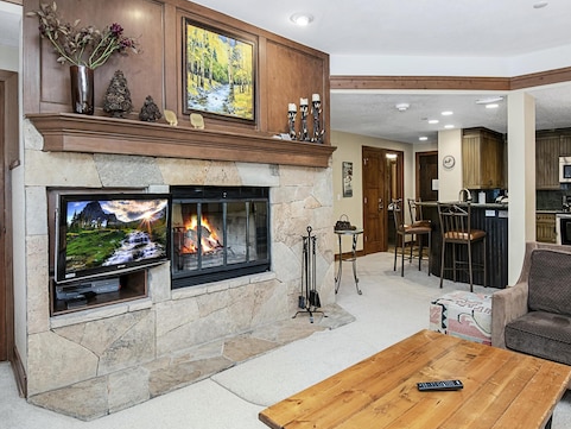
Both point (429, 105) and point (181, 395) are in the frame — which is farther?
point (429, 105)

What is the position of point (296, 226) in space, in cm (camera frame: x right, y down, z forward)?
(11, 13, 416)

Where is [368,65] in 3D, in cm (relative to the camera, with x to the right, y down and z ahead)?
(95, -169, 468)

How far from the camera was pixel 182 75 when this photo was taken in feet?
10.9

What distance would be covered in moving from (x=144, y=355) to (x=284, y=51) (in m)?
3.08

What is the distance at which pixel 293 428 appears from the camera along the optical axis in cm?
138

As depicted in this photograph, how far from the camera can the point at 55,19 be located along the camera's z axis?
2.64m

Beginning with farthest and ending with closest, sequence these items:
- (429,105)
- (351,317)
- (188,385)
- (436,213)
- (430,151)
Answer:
(430,151) → (436,213) → (429,105) → (351,317) → (188,385)

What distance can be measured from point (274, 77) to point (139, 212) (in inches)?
76.5

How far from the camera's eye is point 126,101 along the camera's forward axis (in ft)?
9.25

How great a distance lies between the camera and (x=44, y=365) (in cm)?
258

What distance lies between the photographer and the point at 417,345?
215 cm

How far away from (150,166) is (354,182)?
5400mm

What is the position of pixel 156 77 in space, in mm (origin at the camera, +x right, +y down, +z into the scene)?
(-988, -1042, 3168)

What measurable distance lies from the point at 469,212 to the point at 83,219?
14.4 ft

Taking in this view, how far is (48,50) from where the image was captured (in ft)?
8.84

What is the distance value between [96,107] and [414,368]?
262cm

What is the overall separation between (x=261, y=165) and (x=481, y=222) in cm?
345

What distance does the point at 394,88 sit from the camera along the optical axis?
4713 millimetres

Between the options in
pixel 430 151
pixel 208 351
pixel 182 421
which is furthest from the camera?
pixel 430 151

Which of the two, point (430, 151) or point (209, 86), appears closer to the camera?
point (209, 86)

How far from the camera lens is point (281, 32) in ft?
13.1

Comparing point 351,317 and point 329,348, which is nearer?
point 329,348
